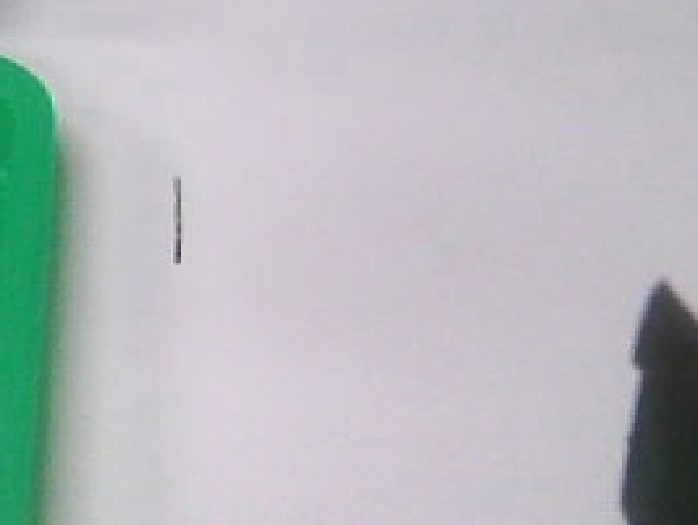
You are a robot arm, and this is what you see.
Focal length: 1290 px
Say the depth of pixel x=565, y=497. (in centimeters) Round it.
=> 40 cm.
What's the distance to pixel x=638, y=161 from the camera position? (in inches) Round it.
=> 19 in.
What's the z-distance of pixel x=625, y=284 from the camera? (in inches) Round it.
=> 18 in.
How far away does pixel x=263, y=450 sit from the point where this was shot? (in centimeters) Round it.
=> 39 cm.
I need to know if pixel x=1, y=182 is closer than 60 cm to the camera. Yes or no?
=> Yes.
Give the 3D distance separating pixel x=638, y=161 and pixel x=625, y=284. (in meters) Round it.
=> 0.06 m.
